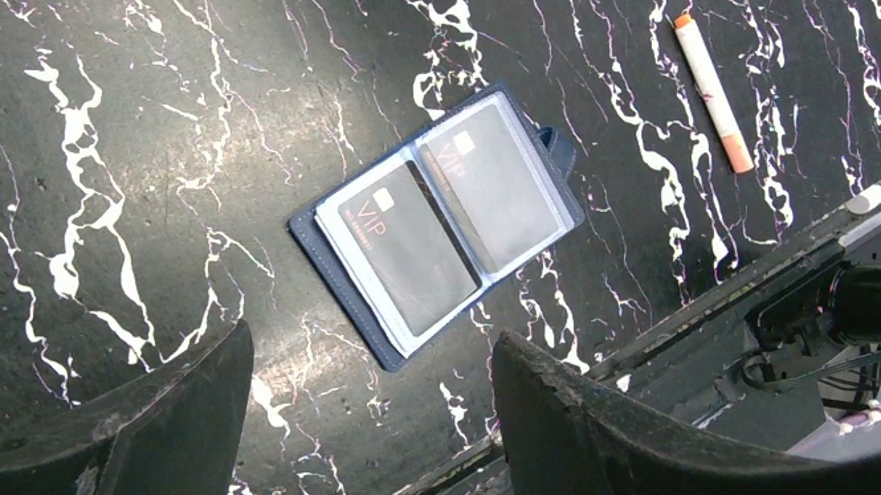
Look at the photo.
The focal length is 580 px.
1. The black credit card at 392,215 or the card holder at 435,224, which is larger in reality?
the card holder
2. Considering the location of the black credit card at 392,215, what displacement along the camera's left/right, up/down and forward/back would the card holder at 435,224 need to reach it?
left by 2.4 cm, up by 0.4 cm, back by 1.0 cm
